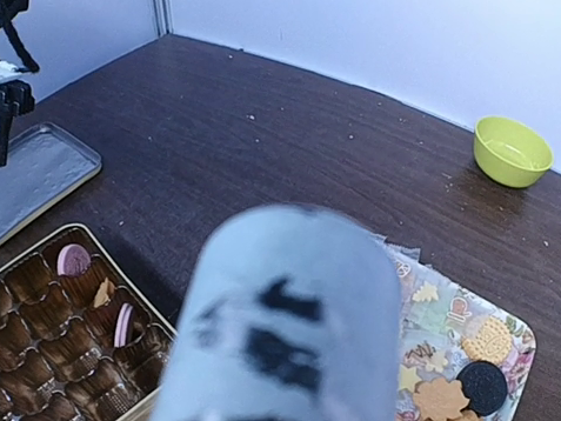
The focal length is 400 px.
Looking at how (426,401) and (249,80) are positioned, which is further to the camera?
(249,80)

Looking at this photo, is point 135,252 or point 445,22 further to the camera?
point 445,22

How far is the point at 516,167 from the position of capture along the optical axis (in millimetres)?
407

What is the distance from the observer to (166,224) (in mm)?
403

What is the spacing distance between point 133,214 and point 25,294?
148 millimetres

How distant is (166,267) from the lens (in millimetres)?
365

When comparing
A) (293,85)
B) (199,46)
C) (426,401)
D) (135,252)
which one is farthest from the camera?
(199,46)

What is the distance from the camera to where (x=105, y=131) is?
0.523 m

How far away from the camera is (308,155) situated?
486 millimetres

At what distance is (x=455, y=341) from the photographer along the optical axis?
301 millimetres

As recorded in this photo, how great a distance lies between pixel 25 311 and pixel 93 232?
0.136 metres

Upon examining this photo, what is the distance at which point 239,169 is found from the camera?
18.27 inches

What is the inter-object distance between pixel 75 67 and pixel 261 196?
1.717ft

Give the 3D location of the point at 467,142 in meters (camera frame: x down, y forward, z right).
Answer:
(-0.097, 0.521, 0.266)

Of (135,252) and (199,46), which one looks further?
(199,46)

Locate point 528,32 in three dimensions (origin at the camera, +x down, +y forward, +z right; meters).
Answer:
(-0.238, 0.425, 0.331)

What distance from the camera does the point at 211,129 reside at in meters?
0.522

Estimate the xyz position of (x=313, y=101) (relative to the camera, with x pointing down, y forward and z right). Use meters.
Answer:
(-0.161, 0.576, 0.049)

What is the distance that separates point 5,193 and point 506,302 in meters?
0.593

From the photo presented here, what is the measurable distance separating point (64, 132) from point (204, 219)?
0.917ft

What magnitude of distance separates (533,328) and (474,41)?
1.264 ft

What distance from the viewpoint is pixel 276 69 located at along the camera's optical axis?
652mm

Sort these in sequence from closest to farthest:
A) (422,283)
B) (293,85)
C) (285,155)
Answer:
(422,283), (285,155), (293,85)
